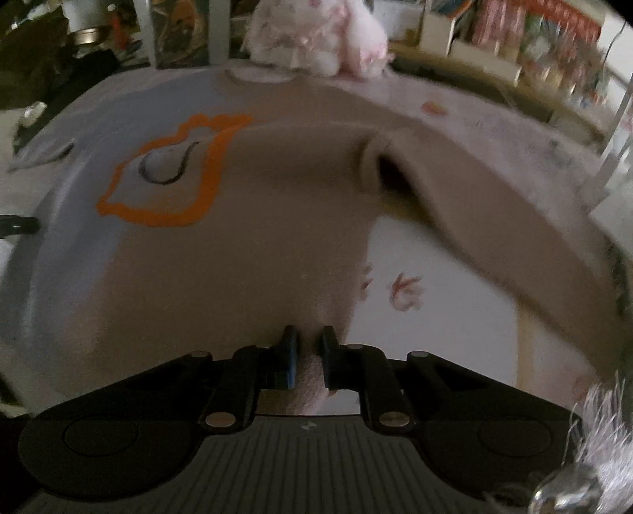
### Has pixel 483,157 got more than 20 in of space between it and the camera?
no

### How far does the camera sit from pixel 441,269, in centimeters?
It's about 19.3 cm away.

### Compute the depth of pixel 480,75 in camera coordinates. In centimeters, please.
It's about 33.7 cm away.

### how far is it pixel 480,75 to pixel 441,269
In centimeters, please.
roughly 38.1 cm

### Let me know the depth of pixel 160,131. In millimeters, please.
Its depth is about 296 mm.

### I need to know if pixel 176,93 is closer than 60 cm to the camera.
yes

